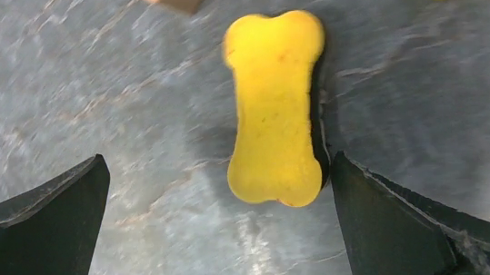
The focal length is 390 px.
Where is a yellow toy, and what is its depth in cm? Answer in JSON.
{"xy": [272, 45], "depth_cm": 14.2}
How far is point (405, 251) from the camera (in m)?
0.090
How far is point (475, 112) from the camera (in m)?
0.135
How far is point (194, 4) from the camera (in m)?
0.171
